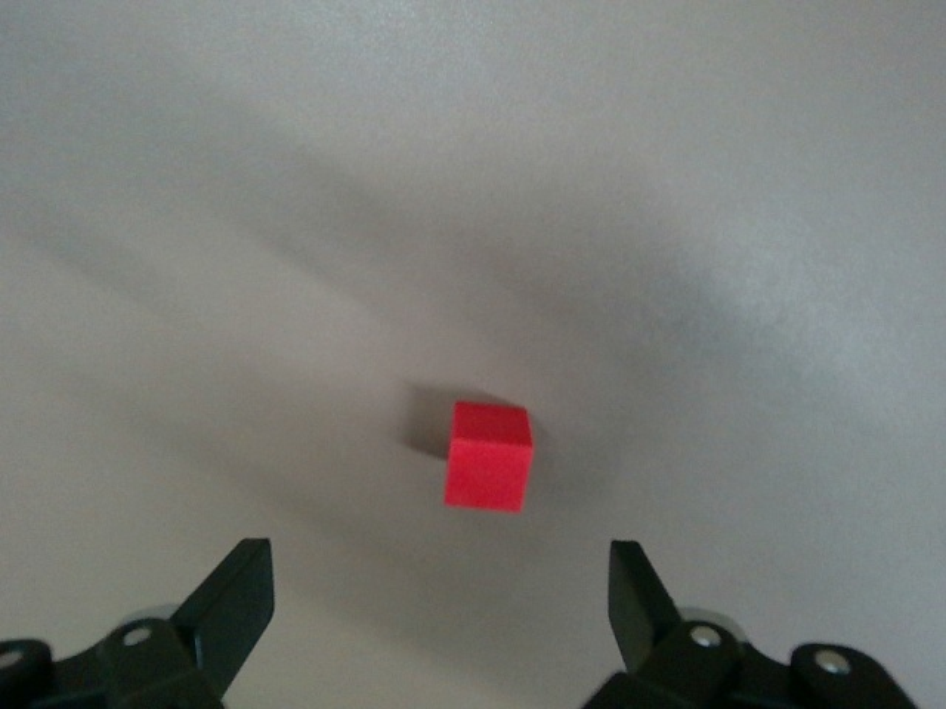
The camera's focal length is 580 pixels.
fingertips → the red cube at (x=487, y=455): 0.08 m.
